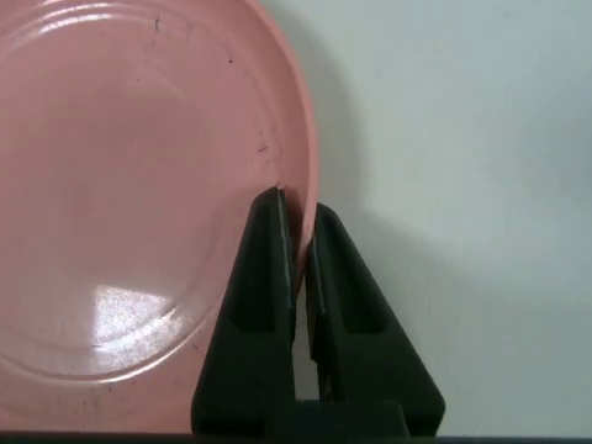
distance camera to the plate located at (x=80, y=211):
141 millimeters
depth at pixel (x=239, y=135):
138 millimeters
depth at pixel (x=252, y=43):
135 millimeters
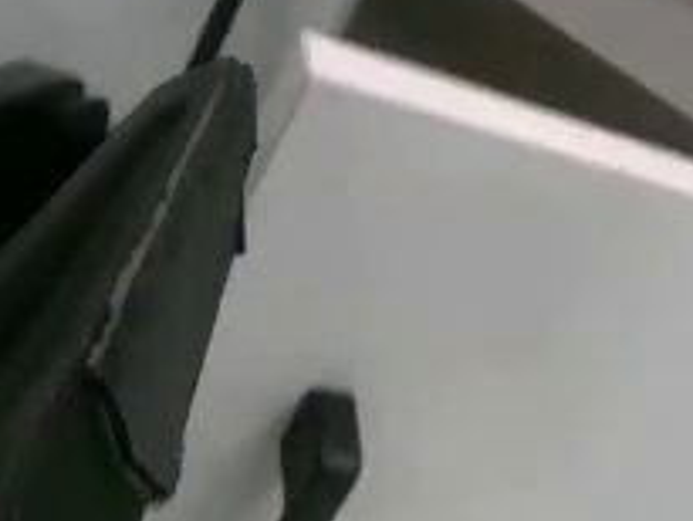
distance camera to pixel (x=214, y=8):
476 millimeters
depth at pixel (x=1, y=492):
77 millimeters
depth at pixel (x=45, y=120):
263 millimeters
